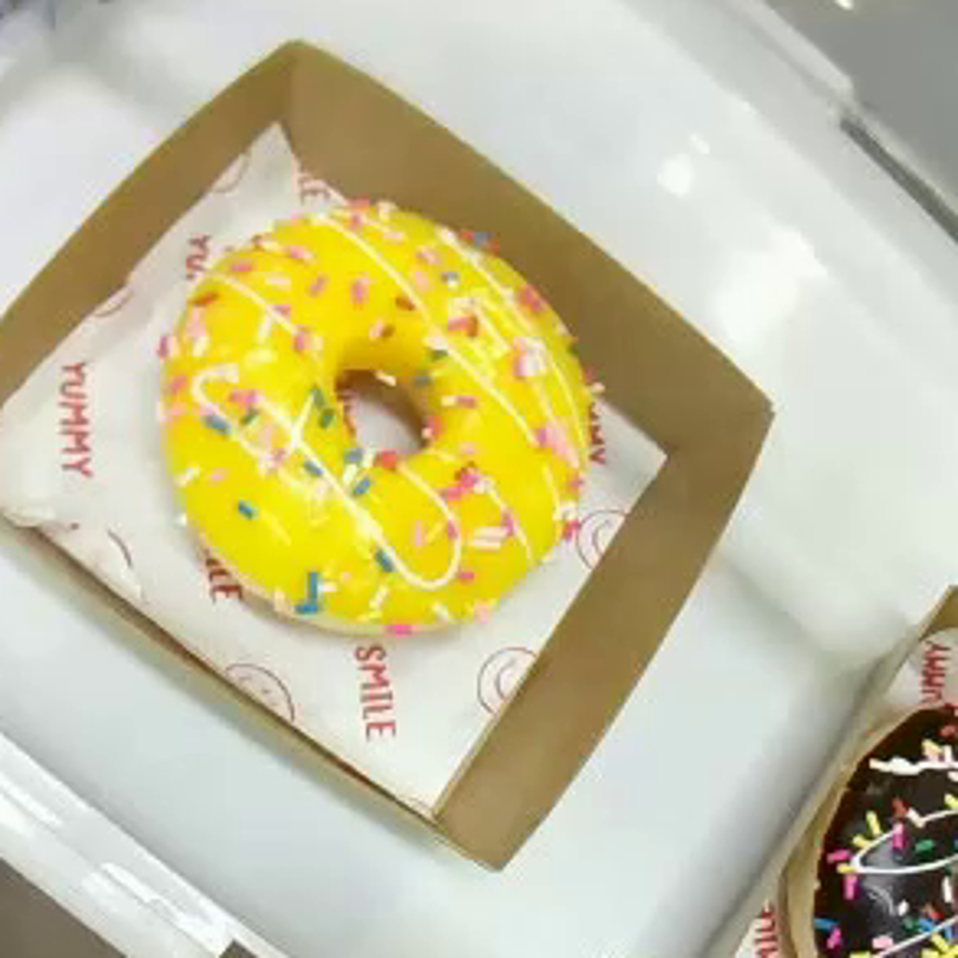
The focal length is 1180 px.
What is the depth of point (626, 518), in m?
0.276
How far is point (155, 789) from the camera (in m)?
0.241
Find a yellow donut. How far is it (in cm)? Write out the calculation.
Position in the image: (361, 541)
Edge pixels: (214, 263), (526, 575)
Size in the image = sqrt((526 - 214)^2 + (575 - 263)^2) = 441 px
Physical size ≈ 9.0 cm
Depth = focal length * physical size / size in the image = 1180 * 9.0 / 441 = 24.1 cm
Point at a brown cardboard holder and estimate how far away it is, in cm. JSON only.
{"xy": [354, 132], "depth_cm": 26.0}
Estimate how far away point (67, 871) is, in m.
0.216
